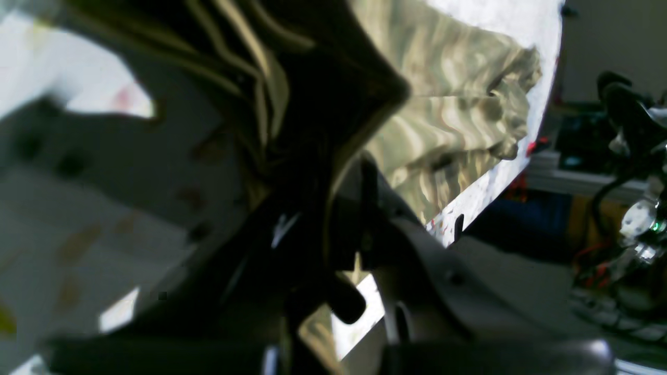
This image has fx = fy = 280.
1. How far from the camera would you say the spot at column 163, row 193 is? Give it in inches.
~4.3 in
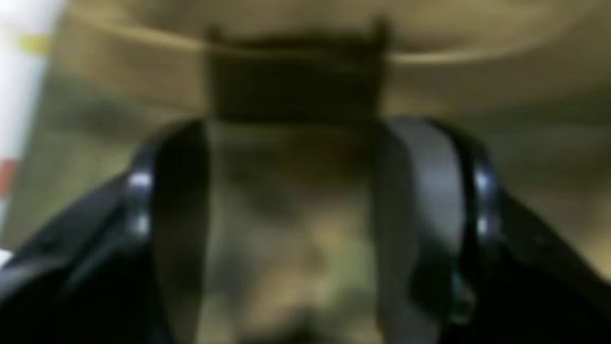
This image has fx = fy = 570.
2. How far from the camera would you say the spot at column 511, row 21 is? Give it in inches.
~4.5 in
